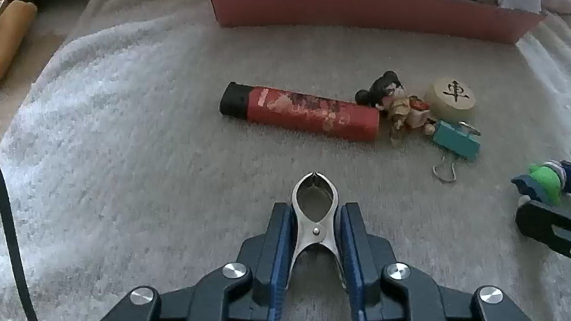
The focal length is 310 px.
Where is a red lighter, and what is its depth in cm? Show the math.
Pixel: (302, 113)
Opposite edges: (221, 98), (379, 126)
Size in the image = sqrt((379 - 221)**2 + (126 - 98)**2) = 160 px
True size ~ 8.2 cm
Distance = focal length * true size / size in the image = 310 * 8.2 / 160 = 15.9 cm
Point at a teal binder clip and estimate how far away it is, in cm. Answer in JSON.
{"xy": [456, 140], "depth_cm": 15.4}
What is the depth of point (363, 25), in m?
0.22
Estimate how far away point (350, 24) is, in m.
0.22
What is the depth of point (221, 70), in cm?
18.5
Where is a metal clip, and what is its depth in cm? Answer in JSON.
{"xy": [314, 205], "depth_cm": 13.5}
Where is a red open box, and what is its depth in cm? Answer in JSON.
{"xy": [356, 8], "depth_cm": 20.2}
